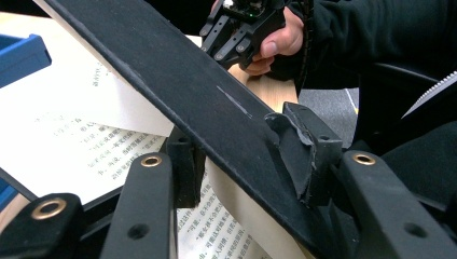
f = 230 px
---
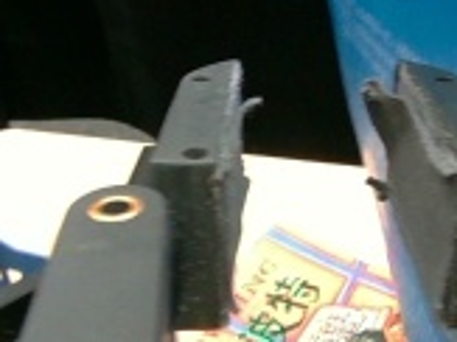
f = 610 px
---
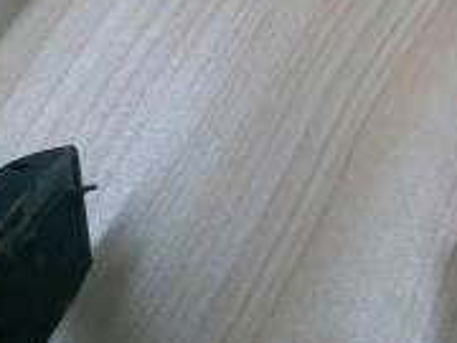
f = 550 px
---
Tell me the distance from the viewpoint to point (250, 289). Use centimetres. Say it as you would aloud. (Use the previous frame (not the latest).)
thirty-two centimetres
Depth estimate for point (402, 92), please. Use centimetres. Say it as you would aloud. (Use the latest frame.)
twelve centimetres
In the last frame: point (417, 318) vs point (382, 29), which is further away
point (382, 29)
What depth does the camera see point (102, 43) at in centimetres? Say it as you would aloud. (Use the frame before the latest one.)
one hundred forty-six centimetres
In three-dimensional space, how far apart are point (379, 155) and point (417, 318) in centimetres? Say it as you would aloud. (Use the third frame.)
three centimetres
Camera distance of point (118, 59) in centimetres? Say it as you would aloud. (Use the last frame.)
twelve centimetres
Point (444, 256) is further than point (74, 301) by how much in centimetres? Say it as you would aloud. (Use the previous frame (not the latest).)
two centimetres
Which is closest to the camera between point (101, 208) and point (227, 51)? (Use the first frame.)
point (101, 208)
